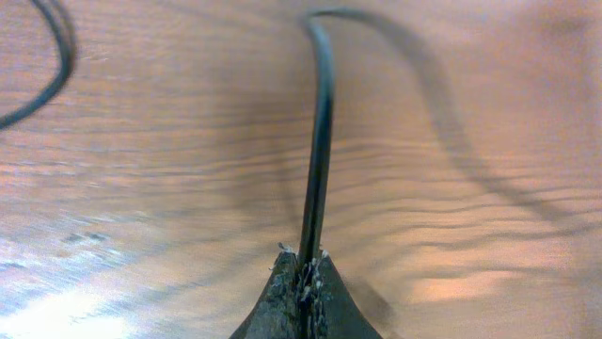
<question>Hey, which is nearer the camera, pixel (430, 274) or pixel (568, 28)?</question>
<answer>Pixel (430, 274).</answer>
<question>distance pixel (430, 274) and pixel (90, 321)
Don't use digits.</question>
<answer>Twenty-two centimetres.</answer>
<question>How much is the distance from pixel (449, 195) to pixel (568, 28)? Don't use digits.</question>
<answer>Twenty-five centimetres.</answer>
